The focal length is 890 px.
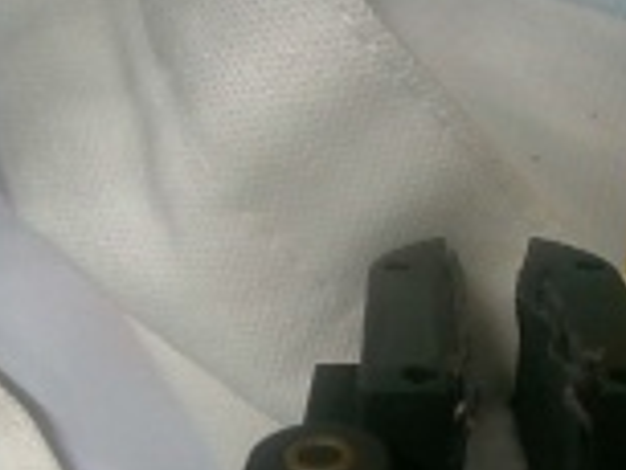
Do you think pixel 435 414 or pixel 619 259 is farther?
pixel 619 259

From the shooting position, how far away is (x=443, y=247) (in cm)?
9.3

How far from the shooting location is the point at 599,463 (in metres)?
0.068

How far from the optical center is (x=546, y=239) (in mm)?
96

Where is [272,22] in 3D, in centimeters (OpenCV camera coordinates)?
(-0.4, -2.3, 9.7)

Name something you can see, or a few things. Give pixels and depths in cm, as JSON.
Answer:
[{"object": "white bag", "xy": [206, 141], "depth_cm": 10.4}]

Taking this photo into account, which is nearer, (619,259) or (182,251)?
(182,251)

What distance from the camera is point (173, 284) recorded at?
0.109 metres

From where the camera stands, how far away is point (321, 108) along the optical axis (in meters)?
0.099

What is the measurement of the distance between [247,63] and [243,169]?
12mm

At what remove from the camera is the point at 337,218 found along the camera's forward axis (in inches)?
3.83

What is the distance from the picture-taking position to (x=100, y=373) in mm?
146

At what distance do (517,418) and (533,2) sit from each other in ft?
0.372

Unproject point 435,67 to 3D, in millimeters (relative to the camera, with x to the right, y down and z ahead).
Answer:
(24, -32, 173)

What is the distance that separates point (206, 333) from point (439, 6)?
0.105 meters

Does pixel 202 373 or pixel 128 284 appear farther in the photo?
pixel 202 373

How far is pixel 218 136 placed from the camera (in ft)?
0.336

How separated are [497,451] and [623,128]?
8.1 centimetres
